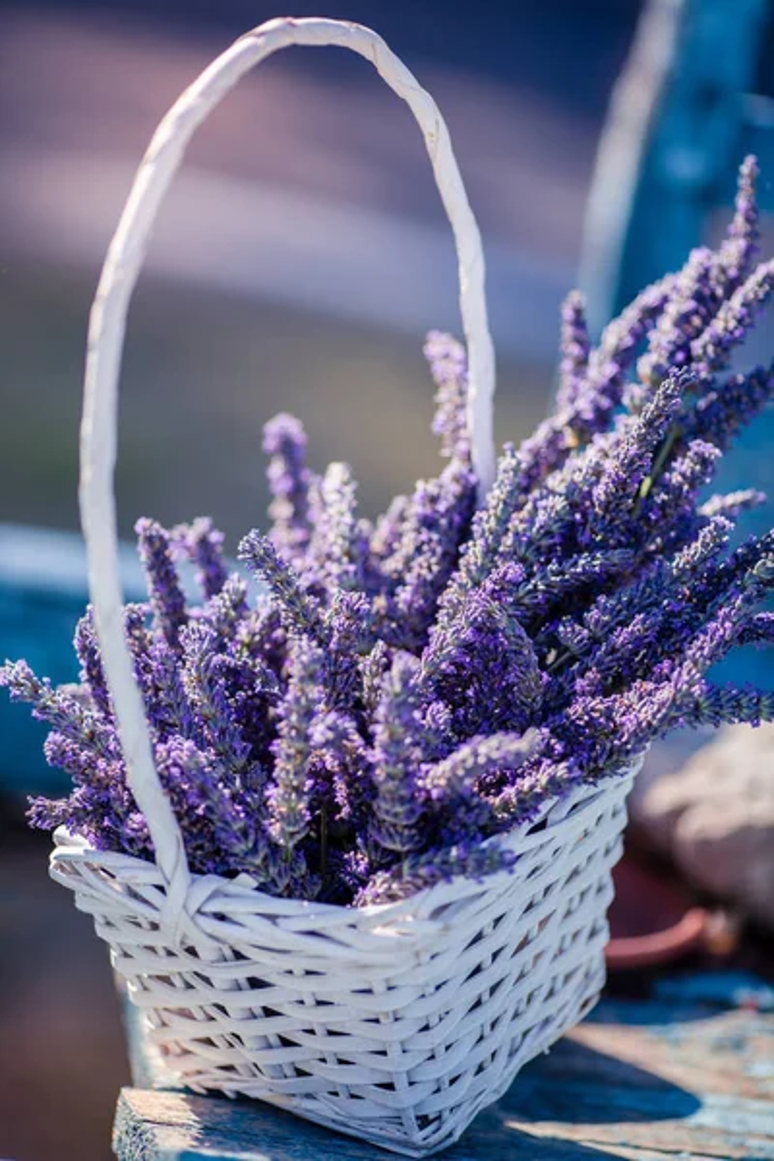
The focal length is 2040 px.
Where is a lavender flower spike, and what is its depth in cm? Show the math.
Pixel: (295, 755)
Edges: (281, 889), (306, 641)
Span in the image = √((306 − 281)² + (889 − 641)²) = 249 px
Actual span ≈ 7.2 cm
Depth = focal length × actual span / span in the image = 2040 × 7.2 / 249 = 59.0 cm
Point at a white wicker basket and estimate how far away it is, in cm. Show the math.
Pixel: (316, 964)
Edges: (208, 74), (386, 1142)
Span in the image = √((386 − 208)² + (1142 − 74)²) = 1083 px
Actual span ≈ 33.1 cm
Depth = focal length × actual span / span in the image = 2040 × 33.1 / 1083 = 62.3 cm
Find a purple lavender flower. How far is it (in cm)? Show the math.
Pixel: (397, 761)
Edges: (395, 852), (399, 653)
Span in the image = √((399 − 395)² + (852 − 653)²) = 199 px
Actual span ≈ 5.7 cm
Depth = focal length × actual span / span in the image = 2040 × 5.7 / 199 = 58.4 cm
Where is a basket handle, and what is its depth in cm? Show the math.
Pixel: (111, 366)
Edges: (173, 908), (343, 26)
Span in the image = √((343 − 173)² + (908 − 26)²) = 898 px
Actual span ≈ 25.2 cm
Depth = focal length × actual span / span in the image = 2040 × 25.2 / 898 = 57.2 cm
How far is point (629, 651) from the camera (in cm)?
63.6
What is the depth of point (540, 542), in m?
0.654
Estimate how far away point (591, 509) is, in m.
0.666
